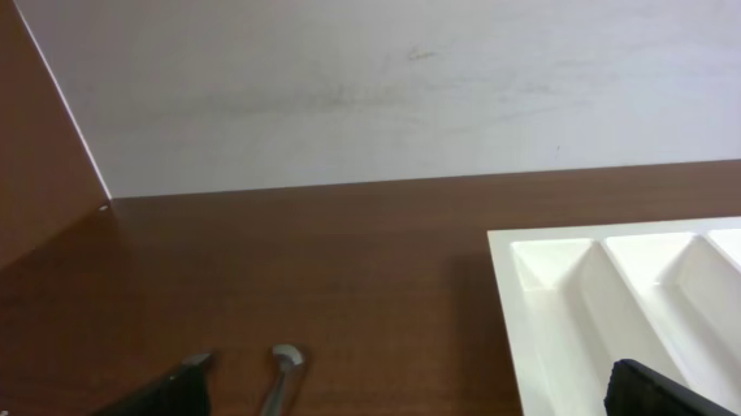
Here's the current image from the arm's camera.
Question: Would you say the metal spoon is less than 4.4 inches from the gripper's fingertips? Format: JSON
Answer: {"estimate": false}

